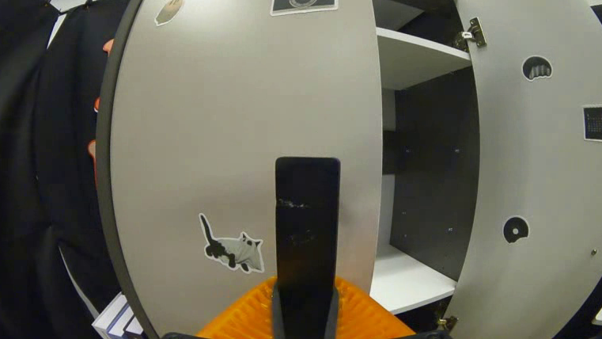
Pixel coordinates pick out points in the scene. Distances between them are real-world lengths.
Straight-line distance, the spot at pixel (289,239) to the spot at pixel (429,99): 478 millimeters.
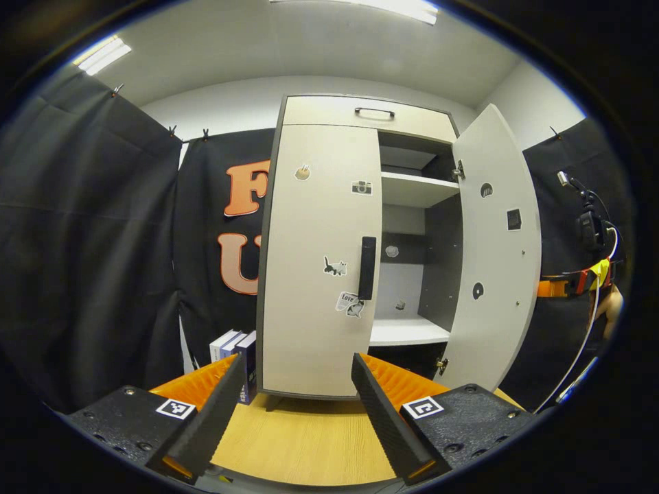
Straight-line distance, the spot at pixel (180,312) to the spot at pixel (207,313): 156 millimeters.
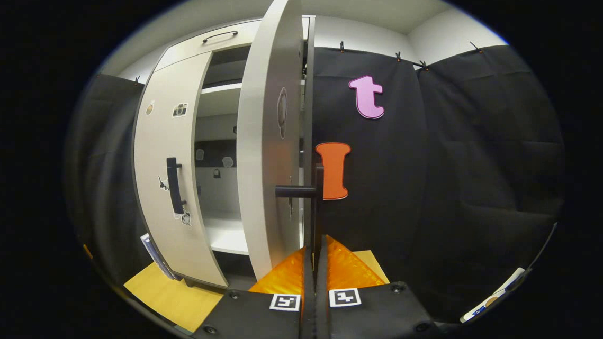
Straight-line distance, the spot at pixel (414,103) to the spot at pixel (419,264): 475 millimeters.
